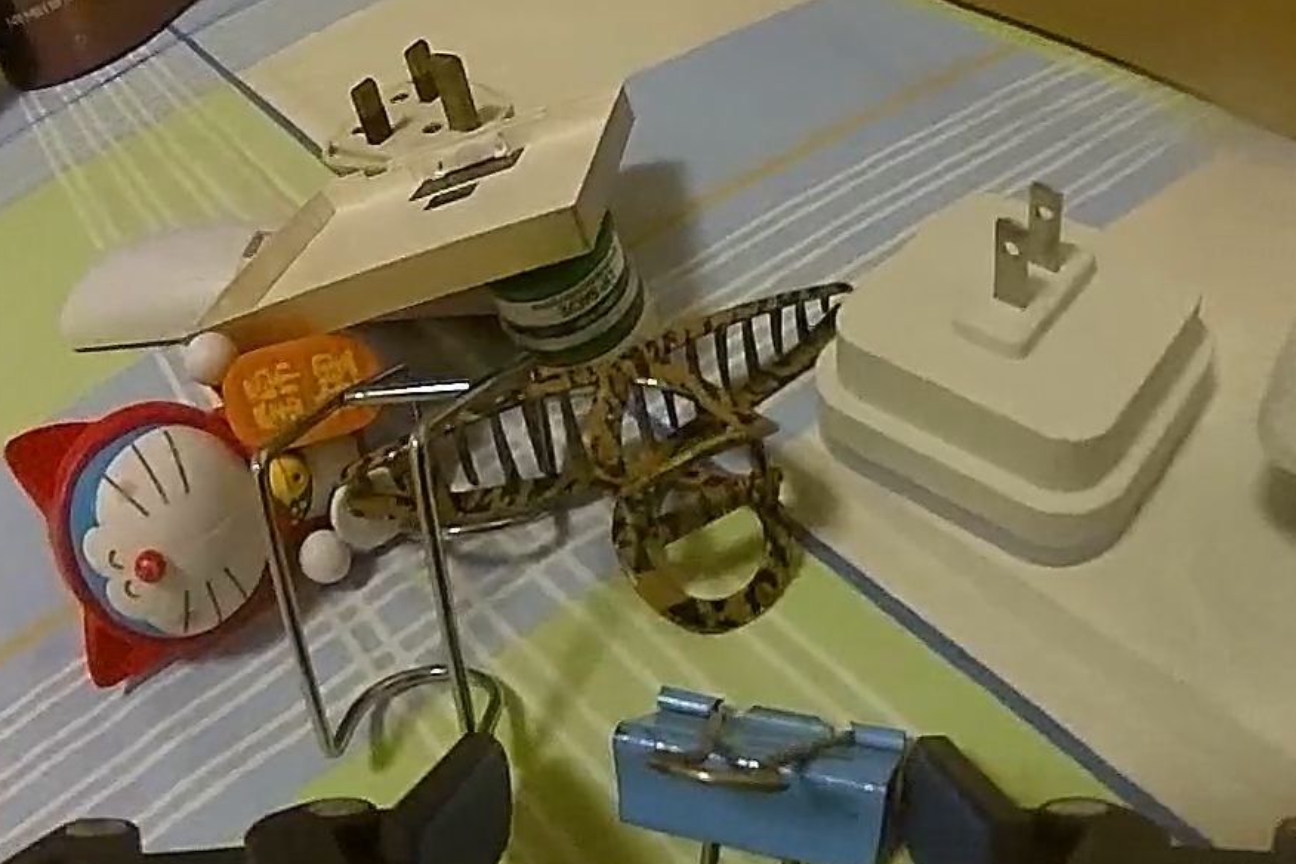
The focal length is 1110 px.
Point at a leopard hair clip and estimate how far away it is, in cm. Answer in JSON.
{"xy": [620, 420], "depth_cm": 20.2}
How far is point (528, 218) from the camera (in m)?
0.191
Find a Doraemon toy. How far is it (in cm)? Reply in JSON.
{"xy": [163, 542], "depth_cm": 17.5}
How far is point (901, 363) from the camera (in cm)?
18.9
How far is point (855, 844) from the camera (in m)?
0.153
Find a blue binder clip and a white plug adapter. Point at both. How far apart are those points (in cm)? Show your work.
Blue binder clip: pixel (752, 787), depth ≈ 15.4 cm
White plug adapter: pixel (1018, 404), depth ≈ 17.9 cm
Difference across the image ≈ 7.3 cm
Depth difference = 17.9 − 15.4 = 2.5 cm
Distance = √(difference across the image² + depth difference²) = √(7.3² + 2.5²) = 7.7 cm
